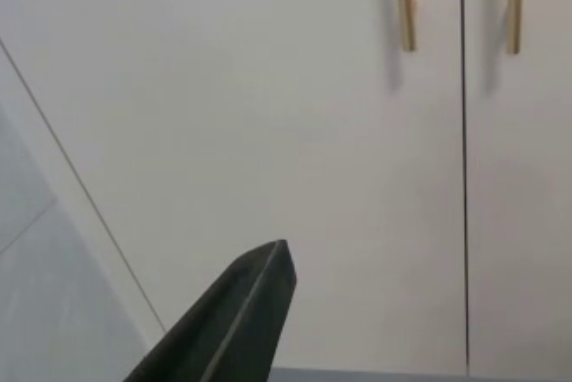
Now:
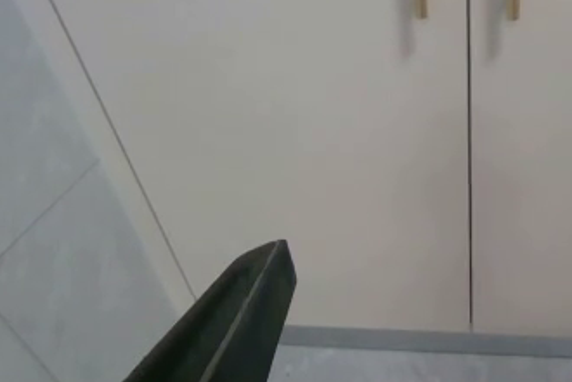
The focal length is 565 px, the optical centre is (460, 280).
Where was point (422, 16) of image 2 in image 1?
[409, 49]
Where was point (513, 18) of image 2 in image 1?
[514, 51]
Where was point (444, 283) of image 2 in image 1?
[438, 326]
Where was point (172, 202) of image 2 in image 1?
[140, 242]
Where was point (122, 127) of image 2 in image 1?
[81, 164]
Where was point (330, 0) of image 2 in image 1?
[306, 29]
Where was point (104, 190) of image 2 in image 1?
[65, 230]
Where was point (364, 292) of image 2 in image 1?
[352, 335]
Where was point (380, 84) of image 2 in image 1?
[365, 119]
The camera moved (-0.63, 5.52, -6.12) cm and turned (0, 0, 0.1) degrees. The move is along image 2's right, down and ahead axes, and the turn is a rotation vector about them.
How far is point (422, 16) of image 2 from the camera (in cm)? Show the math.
In image 1: (409, 49)
Lens distortion: small
Without the rotation = (409, 49) rotated by (0, 0, -0.1) degrees = (409, 49)
Disparity in y = 49 - 16 = 33 px
Pixels from centre = 49 - 280 = -231 px
Depth = (focal length * move down - pixels from centre * move ahead) / disparity = (565 * 5.52 - (-231) * (-6.12)) / 33 = (3118.8 - 1413.72) / 33 = 1705.08 / 33 = 51.7 cm
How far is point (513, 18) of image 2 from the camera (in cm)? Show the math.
In image 1: (514, 51)
Lens distortion: small
Without the rotation = (514, 51) rotated by (0, 0, -0.1) degrees = (514, 51)
Disparity in y = 51 - 18 = 33 px
Pixels from centre = 51 - 280 = -229 px
Depth = (focal length * move down - pixels from centre * move ahead) / disparity = (565 * 5.52 - (-229) * (-6.12)) / 33 = (3118.8 - 1401.48) / 33 = 1717.32 / 33 = 52.0 cm
